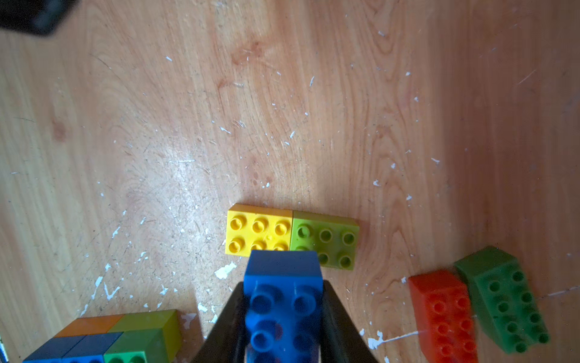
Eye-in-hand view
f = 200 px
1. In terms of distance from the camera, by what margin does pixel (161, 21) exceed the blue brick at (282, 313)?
0.09 m.
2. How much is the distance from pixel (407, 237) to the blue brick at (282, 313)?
0.14 m.
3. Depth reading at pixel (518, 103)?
0.15 m.
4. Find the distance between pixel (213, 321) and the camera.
0.18 m.
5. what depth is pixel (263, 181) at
0.17 m.
